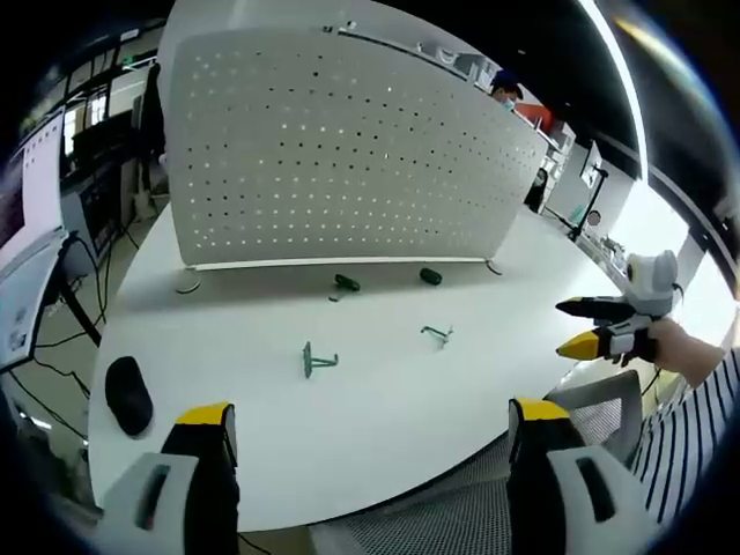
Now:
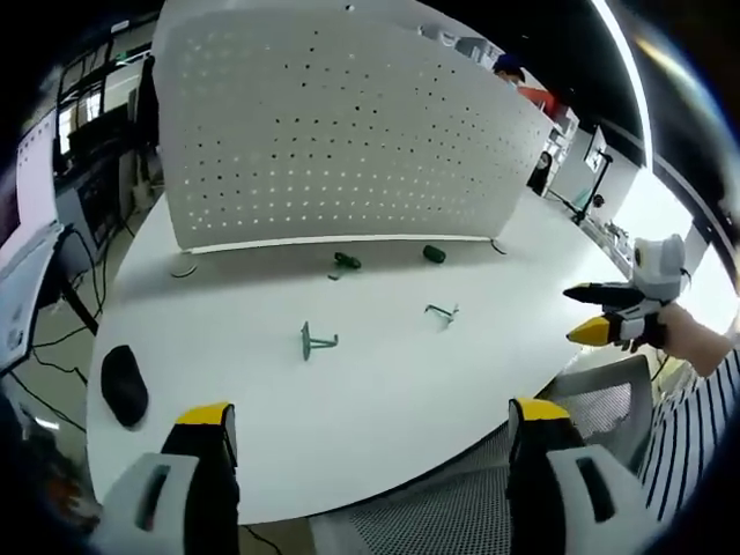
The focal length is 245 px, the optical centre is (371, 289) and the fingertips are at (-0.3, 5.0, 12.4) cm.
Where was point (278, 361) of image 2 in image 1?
[279, 378]
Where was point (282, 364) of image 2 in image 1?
[284, 381]
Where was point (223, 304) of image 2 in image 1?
[227, 322]
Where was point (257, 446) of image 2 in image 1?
[258, 456]
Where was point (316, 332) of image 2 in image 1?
[317, 352]
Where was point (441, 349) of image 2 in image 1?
[437, 369]
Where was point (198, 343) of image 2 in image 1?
[202, 359]
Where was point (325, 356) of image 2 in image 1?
[326, 374]
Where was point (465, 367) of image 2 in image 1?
[460, 384]
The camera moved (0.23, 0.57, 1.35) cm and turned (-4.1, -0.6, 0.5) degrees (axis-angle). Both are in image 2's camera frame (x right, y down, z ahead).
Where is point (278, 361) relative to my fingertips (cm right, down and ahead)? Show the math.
Match in image 1: (279, 378)
Lens distortion: small
With the camera's turn undone = (279, 378) rotated by (4.1, 0.6, -0.5) degrees = (285, 359)
Parallax in x = 285 − 278 = 7 px, too small to triangulate
Depth ≈ 25.0 cm
Right of the camera ≈ -10.4 cm
Down from the camera ≈ 8.0 cm
From the fingertips = (right, down, depth) − fingertips = (-10.4, 8.0, 25.0) − (-0.3, 5.0, 12.4) = (-10.1, 3.0, 12.6) cm
Between the fingers? no
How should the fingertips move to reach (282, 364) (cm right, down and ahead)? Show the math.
Match in image 1: (284, 381)
Lens distortion: small
With the camera's turn undone = (284, 381) rotated by (4.1, 0.6, -0.5) degrees = (290, 362)
Parallax in x = 290 − 282 = 8 px, too small to triangulate
Depth ≈ 24.9 cm
Right of the camera ≈ -9.8 cm
Down from the camera ≈ 8.3 cm
From the fingertips = (right, down, depth) − fingertips = (-9.8, 8.3, 24.9) − (-0.3, 5.0, 12.4) = (-9.5, 3.3, 12.5) cm
Between the fingers? no
